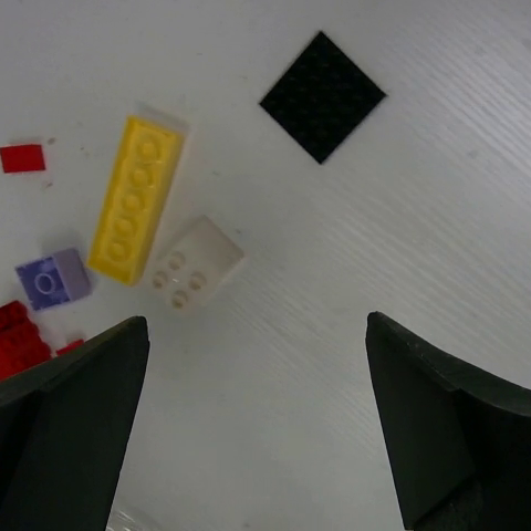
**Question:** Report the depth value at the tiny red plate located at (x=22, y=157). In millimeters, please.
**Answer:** 265 mm

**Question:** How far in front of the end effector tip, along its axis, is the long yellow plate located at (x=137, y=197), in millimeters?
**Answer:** 113 mm

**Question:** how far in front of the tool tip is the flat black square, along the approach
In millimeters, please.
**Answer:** 133 mm

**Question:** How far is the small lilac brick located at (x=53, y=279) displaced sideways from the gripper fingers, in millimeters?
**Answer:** left 128 mm

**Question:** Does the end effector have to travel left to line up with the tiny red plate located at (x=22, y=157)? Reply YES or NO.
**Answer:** YES

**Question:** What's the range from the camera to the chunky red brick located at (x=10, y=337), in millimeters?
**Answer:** 280 mm

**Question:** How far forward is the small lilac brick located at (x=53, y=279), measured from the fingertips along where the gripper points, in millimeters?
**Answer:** 85 mm

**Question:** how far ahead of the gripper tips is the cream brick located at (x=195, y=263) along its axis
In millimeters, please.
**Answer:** 80 mm

